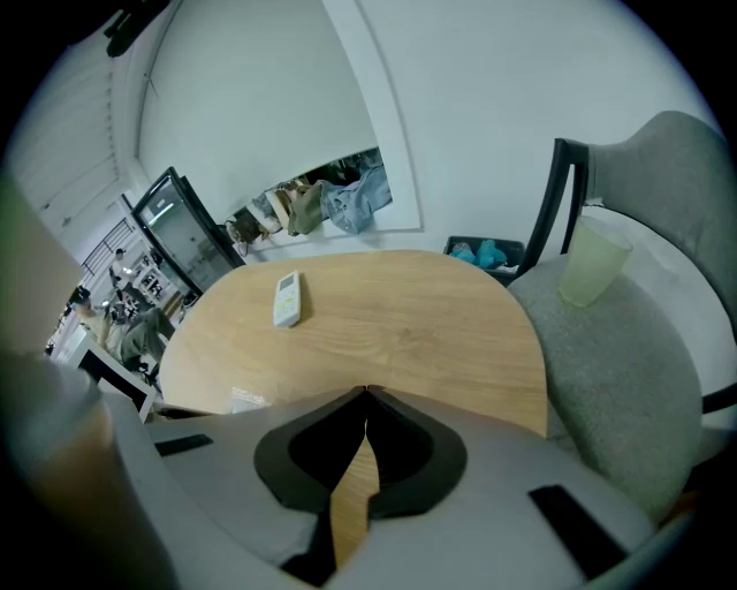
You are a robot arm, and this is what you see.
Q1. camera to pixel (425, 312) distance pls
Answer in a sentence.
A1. The camera is 0.216 metres from pixel (425, 312).

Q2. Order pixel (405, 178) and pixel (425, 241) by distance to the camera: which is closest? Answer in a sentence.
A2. Pixel (405, 178) is closer to the camera.

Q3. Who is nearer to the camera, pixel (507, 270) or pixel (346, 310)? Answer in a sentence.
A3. That would be pixel (346, 310).

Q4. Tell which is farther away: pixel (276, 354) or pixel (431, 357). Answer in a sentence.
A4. Pixel (276, 354) is deeper.

